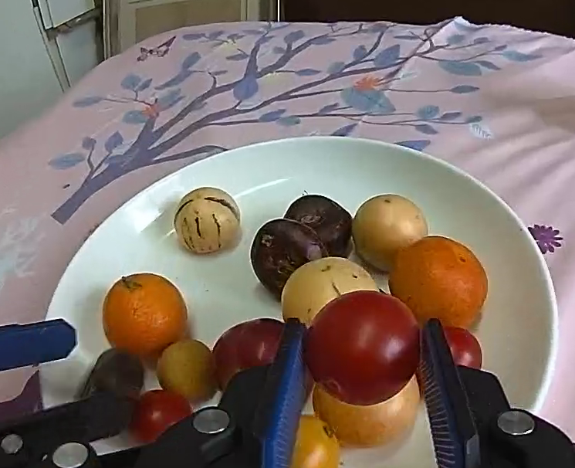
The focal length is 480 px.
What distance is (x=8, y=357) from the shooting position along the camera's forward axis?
0.565ft

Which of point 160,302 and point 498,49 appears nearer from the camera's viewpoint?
point 160,302

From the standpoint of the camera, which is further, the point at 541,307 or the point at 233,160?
the point at 233,160

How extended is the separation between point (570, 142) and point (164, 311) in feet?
1.064

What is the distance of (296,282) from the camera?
192 millimetres

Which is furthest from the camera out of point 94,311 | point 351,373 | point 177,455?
point 94,311

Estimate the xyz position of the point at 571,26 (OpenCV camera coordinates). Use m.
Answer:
(0.645, -0.486, 0.883)

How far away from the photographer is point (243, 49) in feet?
1.859

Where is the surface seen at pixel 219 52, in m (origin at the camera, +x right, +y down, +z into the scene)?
(-0.092, -0.227, 0.572)

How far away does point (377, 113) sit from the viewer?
15.81 inches

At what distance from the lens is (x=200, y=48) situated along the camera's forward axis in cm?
59.2

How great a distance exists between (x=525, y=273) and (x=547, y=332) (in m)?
0.038

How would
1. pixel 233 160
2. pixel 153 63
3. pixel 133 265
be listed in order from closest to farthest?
1. pixel 133 265
2. pixel 233 160
3. pixel 153 63

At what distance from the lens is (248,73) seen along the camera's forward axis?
0.512 meters

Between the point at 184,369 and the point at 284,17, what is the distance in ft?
3.839

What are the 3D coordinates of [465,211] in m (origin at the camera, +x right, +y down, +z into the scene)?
(0.099, -0.012, 0.253)

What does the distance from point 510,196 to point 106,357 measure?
26.4 cm

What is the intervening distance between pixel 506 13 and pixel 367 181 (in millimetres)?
928

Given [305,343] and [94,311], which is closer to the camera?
[305,343]

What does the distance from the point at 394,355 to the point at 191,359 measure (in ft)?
0.403

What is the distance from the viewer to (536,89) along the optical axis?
1.290ft

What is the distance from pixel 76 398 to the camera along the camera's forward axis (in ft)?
0.660

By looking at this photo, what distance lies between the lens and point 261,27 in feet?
2.051
